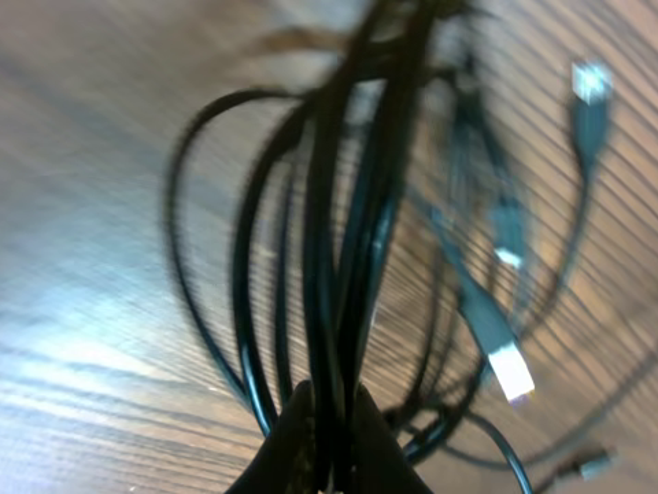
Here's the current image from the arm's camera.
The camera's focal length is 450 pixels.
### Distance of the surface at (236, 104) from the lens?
About 0.165 meters.

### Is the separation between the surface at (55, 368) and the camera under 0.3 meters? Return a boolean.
true

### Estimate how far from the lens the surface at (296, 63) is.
0.162 meters.

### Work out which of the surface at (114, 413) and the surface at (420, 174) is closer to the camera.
The closer one is the surface at (420, 174).

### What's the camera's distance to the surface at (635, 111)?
The camera is 0.193 meters from the surface at (635, 111).

